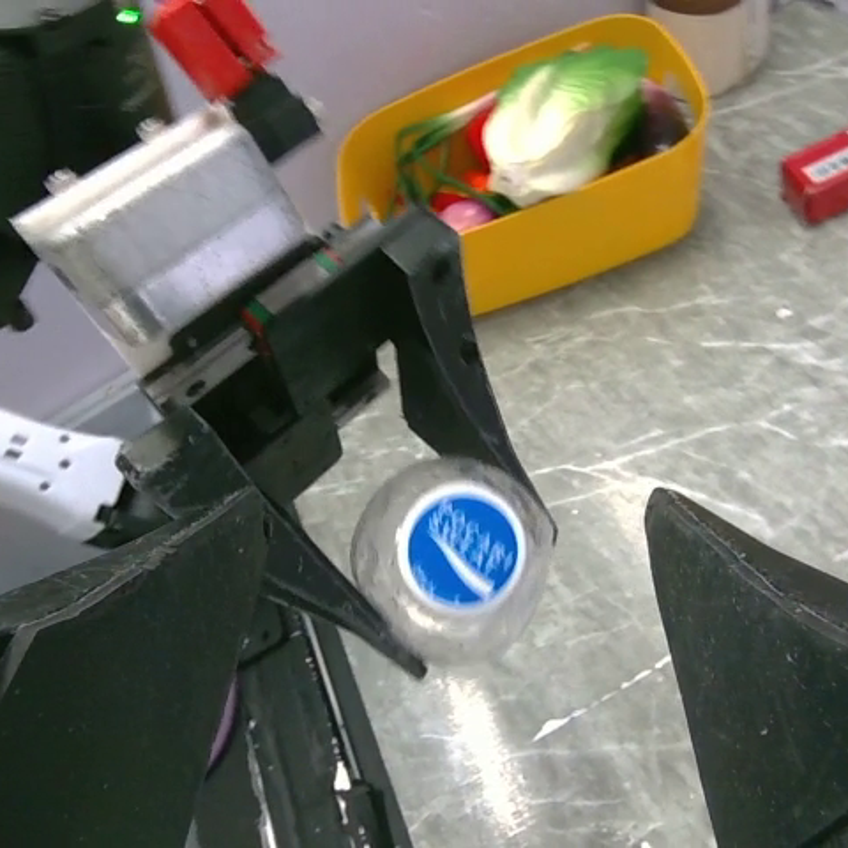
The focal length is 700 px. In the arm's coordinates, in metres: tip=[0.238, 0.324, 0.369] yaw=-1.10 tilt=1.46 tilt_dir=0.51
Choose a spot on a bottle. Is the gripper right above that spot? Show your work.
Bottle: at (454, 539)
Where the gripper would land: (522, 591)
Gap right in the image: about -0.018 m
Gap up in the image: about 0.016 m
Image right, in the arm's axes = (cos(yaw), sin(yaw)) = (cos(-1.10), sin(-1.10)) = (0.454, -0.891)
Image up, in the arm's axes = (-sin(yaw), cos(yaw)) = (0.891, 0.454)
Move = gap right * image right + gap up * image up = -0.018 * (0.454, -0.891) + 0.016 * (0.891, 0.454) = (0.006, 0.023) m
New position = tip + move = (0.238, 0.324) + (0.006, 0.023) = (0.244, 0.347) m
Distance to move = sqrt(0.006^2 + 0.023^2) = 0.024 m
Lined up (within 0.02 m)? 0.024 >= 0.02, so no
